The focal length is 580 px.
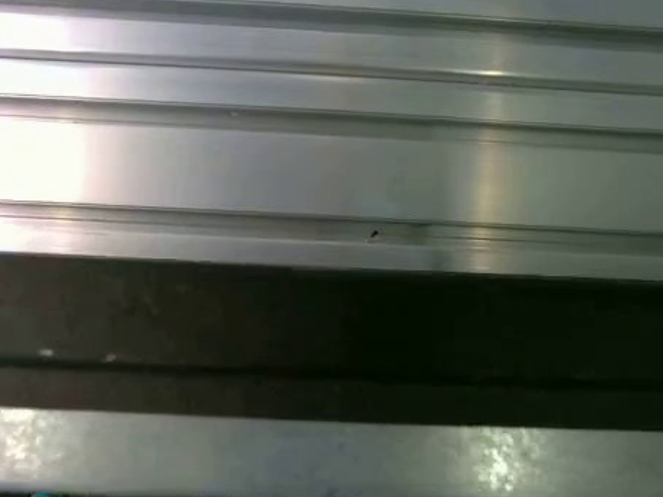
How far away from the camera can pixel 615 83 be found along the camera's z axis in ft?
0.749

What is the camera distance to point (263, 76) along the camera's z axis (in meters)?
0.217

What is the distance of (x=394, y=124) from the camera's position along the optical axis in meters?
0.224

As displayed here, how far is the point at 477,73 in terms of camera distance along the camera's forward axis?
0.732 feet

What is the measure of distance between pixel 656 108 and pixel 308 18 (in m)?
0.138

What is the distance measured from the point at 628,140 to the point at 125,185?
195 millimetres

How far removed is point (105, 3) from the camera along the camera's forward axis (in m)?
0.207

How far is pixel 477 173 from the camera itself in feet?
0.741

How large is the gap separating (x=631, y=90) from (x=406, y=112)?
8.8 centimetres

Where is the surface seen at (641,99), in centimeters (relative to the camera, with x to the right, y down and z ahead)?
(11.9, -5.7, 23.0)

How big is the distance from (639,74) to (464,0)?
2.89 inches

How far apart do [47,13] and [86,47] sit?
0.018 m

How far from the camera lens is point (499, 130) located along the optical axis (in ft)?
0.744

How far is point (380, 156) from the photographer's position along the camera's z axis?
22.3 centimetres

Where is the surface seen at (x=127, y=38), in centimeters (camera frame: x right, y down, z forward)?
(-7.6, -7.8, 20.8)

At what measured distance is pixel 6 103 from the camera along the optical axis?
20.7 centimetres

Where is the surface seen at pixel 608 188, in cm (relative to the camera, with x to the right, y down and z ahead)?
(10.7, -2.3, 23.0)

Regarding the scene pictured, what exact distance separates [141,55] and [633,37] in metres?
0.187
